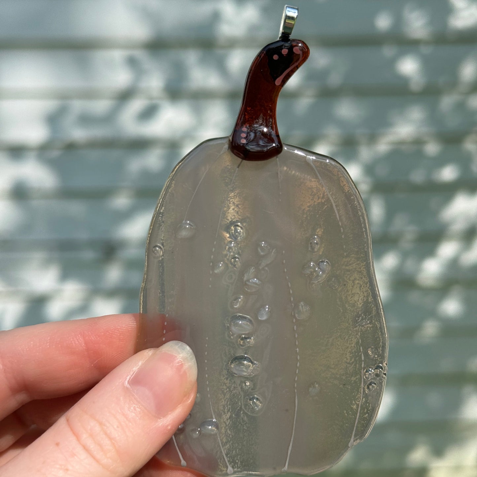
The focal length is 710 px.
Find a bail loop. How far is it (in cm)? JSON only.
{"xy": [288, 22], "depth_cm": 16.2}
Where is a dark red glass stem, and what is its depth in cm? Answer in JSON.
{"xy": [264, 99], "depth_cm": 17.2}
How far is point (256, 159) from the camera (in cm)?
17.4
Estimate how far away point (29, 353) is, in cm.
22.1
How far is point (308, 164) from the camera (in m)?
0.18
